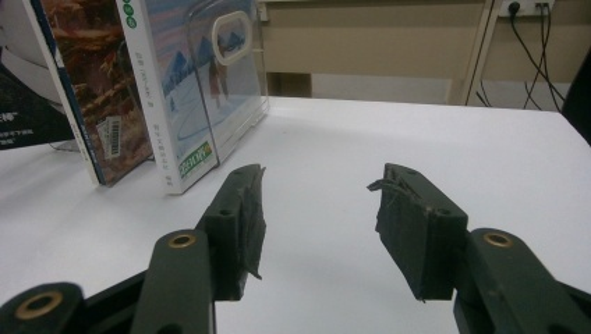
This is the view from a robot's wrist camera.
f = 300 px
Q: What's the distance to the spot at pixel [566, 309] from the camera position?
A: About 0.047m
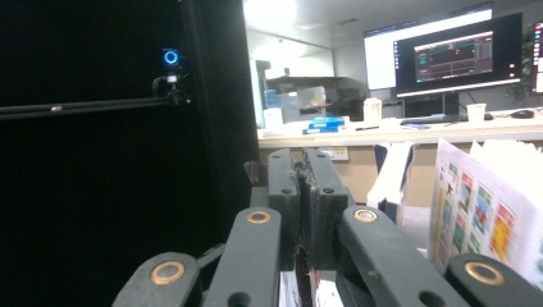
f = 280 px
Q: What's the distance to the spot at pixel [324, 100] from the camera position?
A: About 5.121m
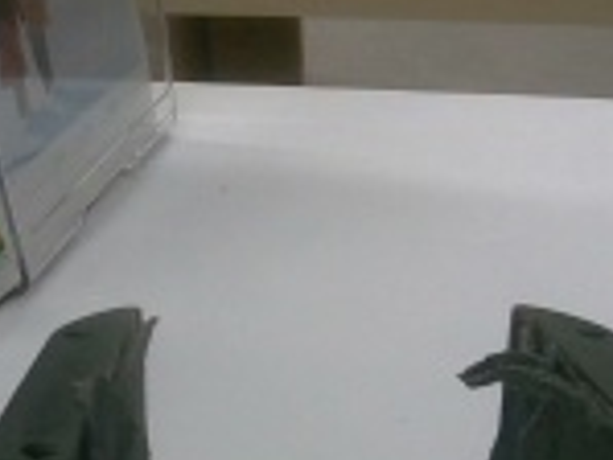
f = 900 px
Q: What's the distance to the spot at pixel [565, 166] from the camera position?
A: About 0.363m
